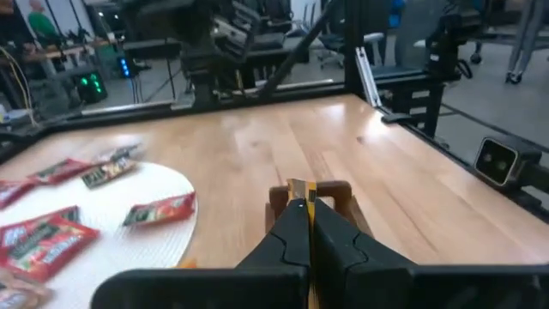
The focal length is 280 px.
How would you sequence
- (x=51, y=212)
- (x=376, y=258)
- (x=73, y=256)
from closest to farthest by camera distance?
(x=376, y=258), (x=73, y=256), (x=51, y=212)

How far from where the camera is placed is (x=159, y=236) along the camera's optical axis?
0.947ft

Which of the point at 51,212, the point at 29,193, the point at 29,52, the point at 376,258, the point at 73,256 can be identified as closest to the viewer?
the point at 376,258

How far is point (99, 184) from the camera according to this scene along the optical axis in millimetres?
401

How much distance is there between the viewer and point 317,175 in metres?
0.372

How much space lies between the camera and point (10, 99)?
366.2 centimetres

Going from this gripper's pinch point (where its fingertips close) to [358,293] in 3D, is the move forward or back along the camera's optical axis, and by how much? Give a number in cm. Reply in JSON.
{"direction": "back", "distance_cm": 5.7}

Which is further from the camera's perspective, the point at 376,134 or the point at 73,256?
the point at 376,134

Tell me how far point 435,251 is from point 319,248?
0.686 ft

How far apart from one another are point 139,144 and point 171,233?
0.984 feet

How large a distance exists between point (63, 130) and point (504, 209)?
0.820 meters

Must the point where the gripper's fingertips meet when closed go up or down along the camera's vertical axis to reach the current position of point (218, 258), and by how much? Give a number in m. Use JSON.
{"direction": "down", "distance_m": 0.073}

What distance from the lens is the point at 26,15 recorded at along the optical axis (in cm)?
363.5

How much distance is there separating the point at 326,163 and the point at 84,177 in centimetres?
36.5

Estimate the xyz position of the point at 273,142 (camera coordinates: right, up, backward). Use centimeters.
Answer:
(-0.6, 2.8, -48.5)

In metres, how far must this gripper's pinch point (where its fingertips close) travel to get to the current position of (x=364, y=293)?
0.060

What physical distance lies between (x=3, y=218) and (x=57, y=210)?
0.069 metres

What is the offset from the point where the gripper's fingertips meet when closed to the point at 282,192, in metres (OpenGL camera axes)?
(-0.005, -0.010, -0.128)

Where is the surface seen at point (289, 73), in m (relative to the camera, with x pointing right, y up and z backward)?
(0.029, 0.195, -0.640)

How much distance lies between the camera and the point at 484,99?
231.7 centimetres

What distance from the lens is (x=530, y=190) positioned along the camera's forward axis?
29.3 centimetres

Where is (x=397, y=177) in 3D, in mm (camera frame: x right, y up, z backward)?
(153, -24, -350)

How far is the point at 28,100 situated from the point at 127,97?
120.8cm

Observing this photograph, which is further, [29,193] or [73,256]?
[29,193]

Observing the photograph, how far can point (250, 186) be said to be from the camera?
36.2 centimetres

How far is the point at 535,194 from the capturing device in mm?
291

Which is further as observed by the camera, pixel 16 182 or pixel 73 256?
pixel 16 182
